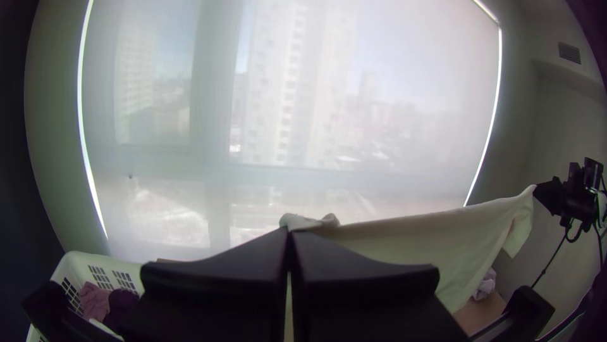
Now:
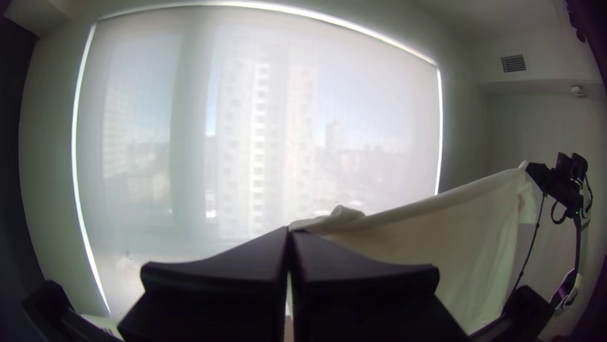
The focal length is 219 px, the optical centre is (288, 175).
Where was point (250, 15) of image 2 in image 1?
out of view
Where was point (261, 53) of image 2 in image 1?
out of view
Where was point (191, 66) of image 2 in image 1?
out of view
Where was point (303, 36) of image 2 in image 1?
out of view
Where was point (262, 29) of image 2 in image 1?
out of view
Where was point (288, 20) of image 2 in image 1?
out of view
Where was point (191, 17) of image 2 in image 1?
out of view
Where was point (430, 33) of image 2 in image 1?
out of view
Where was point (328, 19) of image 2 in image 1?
out of view
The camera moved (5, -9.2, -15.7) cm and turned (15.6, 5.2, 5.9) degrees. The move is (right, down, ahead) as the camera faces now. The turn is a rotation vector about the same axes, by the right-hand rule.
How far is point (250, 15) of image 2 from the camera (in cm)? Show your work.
In image 1: out of view, so can't triangulate
Depth by eye ≈ 71.1 cm
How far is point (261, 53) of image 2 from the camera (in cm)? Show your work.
In image 1: out of view, so can't triangulate
Depth by eye ≈ 75.1 cm
